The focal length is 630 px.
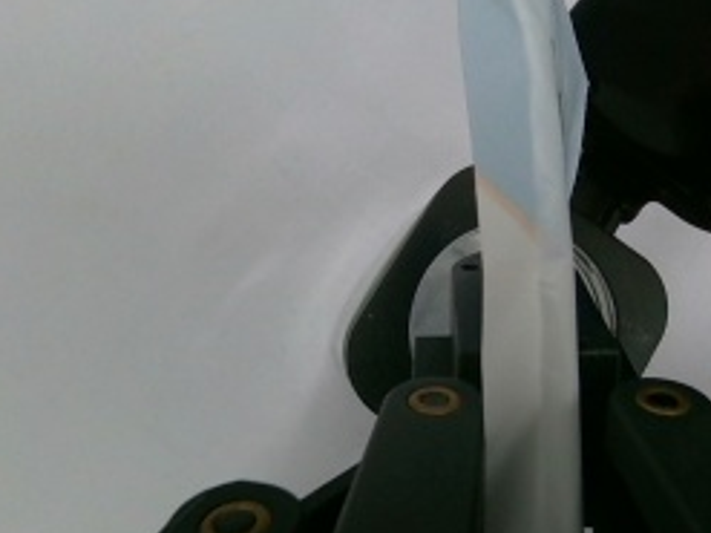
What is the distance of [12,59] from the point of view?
0.772ft

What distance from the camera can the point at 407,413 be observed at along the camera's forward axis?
0.251 ft

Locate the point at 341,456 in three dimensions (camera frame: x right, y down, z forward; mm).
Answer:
(-5, 70, 231)

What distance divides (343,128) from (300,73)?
2.6 centimetres

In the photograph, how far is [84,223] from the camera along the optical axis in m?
0.232

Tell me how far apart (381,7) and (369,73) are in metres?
0.027

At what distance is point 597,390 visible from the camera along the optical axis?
0.081 m

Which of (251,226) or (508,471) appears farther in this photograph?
(251,226)

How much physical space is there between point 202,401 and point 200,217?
0.215 feet

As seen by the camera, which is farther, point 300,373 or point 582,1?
point 300,373

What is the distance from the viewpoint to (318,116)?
0.242 metres

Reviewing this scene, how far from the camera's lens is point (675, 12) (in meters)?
0.114

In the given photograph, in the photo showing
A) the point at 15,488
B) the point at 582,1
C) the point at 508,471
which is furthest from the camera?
the point at 15,488

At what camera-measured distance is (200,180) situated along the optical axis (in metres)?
0.236

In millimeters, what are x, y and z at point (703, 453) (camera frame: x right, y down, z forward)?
(37, 20, 62)

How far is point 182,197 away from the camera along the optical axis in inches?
9.26

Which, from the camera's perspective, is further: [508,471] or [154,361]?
[154,361]

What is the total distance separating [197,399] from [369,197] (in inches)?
3.78

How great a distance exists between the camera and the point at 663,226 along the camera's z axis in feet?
0.819

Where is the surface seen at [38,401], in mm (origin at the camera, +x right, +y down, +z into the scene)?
(-105, 46, 225)

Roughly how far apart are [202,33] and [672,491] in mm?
230

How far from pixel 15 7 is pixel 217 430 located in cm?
16.2

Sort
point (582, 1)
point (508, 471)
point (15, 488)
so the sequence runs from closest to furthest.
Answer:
1. point (508, 471)
2. point (582, 1)
3. point (15, 488)
